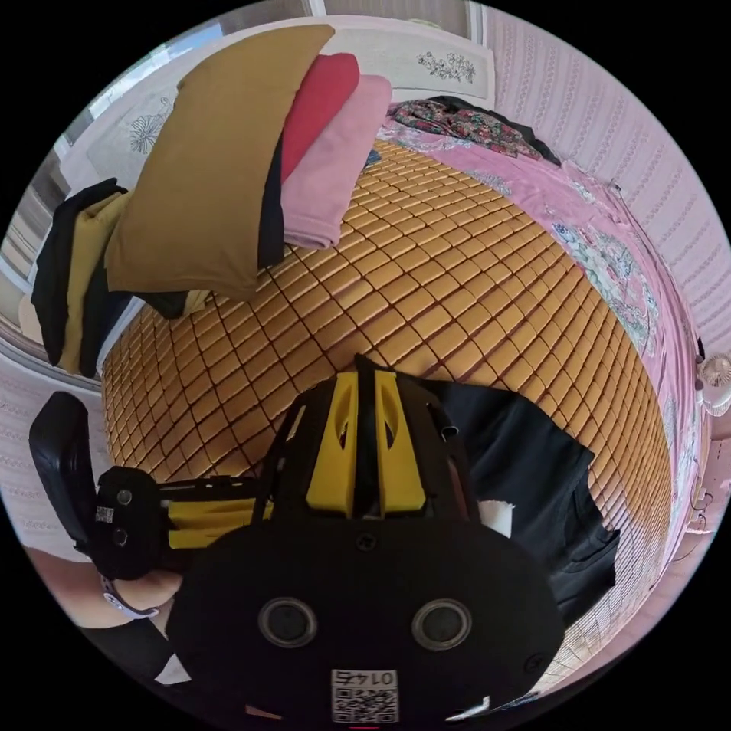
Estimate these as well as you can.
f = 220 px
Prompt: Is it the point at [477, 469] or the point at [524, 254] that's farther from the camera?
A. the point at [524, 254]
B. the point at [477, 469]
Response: A

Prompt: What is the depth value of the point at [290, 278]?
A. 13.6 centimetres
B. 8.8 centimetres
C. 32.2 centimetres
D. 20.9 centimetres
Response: D

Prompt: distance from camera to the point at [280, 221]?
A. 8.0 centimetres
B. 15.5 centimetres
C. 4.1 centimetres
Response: B

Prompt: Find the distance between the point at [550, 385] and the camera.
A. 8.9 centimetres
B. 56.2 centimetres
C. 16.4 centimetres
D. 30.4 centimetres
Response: C

